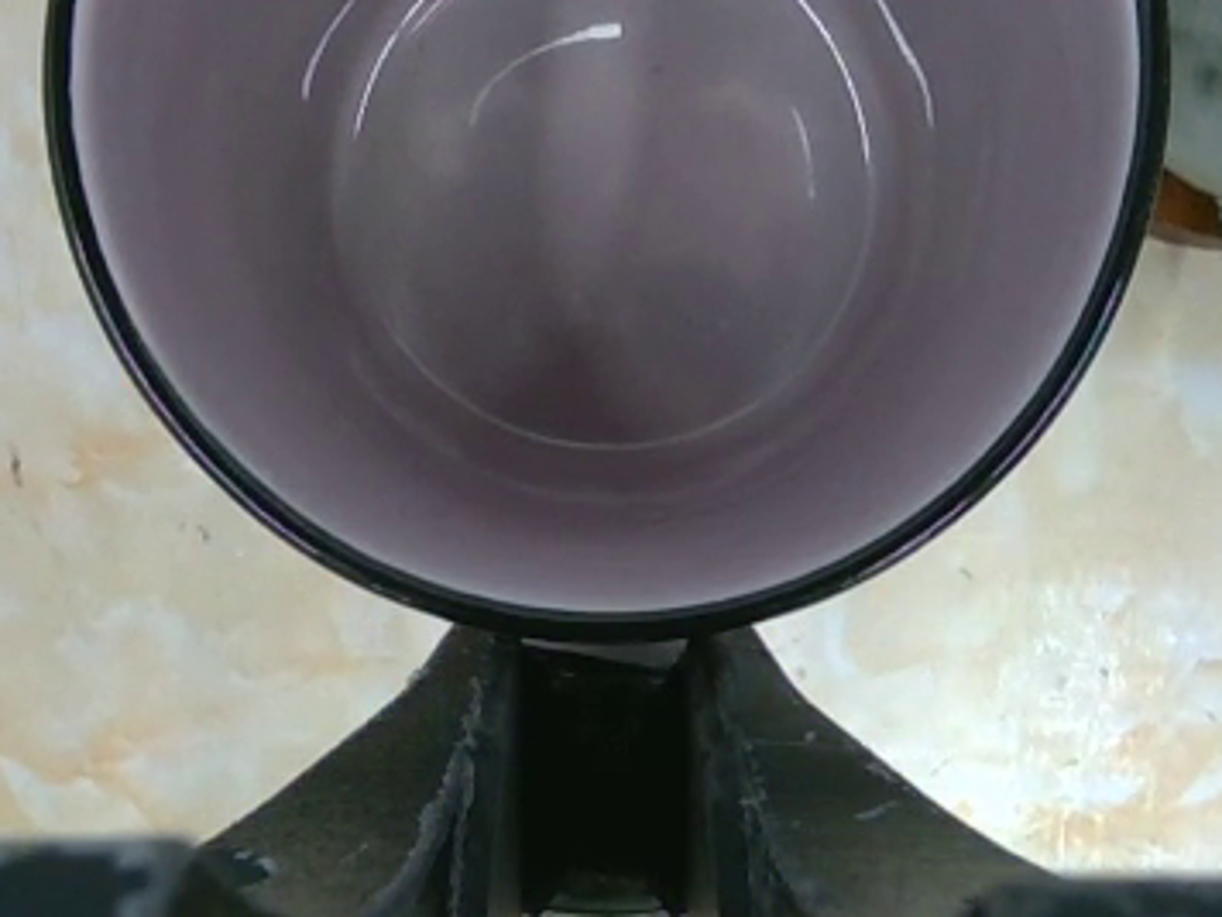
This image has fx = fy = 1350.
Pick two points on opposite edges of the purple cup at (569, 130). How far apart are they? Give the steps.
Physical size ≈ 8.8 cm
Edge pixels: (49, 130), (1161, 130)
Apparent size = 1161 - 49 = 1112 px
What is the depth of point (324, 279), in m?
0.144
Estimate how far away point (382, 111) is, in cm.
15.0
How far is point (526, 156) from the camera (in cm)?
15.7
